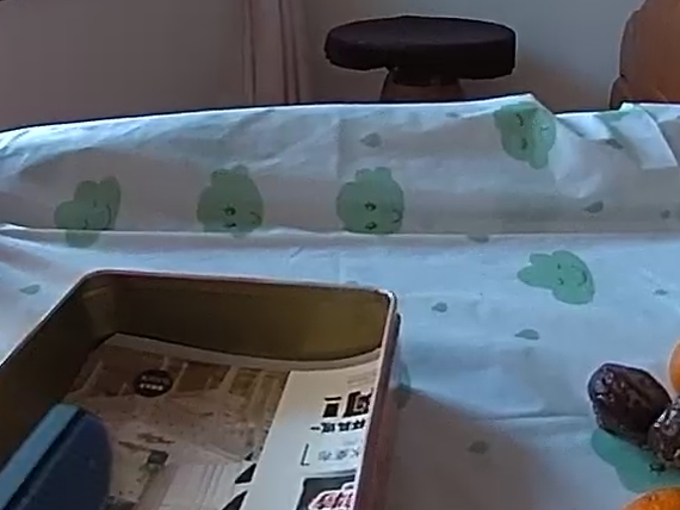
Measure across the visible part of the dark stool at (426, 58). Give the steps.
Actual size ~ 56.8 cm
Opposite edges: (327, 58), (514, 58)
Apparent size = 514 - 327 = 187 px
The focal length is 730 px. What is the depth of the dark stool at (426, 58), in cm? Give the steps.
Depth = focal length * actual size / apparent size = 730 * 56.8 / 187 = 221.7 cm
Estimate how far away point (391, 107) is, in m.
0.529
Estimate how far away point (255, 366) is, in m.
0.332
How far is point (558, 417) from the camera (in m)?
0.300
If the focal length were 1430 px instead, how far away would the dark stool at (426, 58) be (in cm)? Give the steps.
Depth = focal length * actual size / apparent size = 1430 * 56.8 / 187 = 434.4 cm
